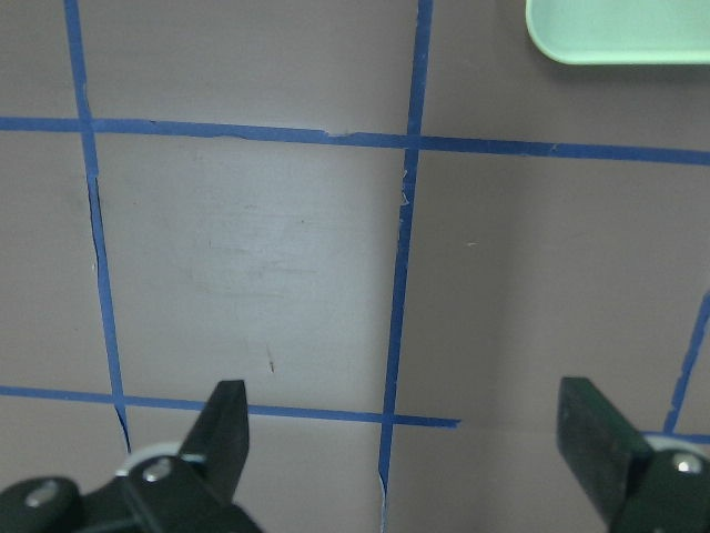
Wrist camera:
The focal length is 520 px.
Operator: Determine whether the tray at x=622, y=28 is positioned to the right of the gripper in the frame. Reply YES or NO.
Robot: YES
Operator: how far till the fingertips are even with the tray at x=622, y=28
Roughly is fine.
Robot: 22 centimeters.
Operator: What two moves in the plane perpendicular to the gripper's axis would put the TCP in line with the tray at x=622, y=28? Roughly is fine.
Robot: Right 15 centimeters; up 15 centimeters.
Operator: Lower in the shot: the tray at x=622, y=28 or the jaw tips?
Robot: The jaw tips.
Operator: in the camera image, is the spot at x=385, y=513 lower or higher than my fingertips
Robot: Lower.
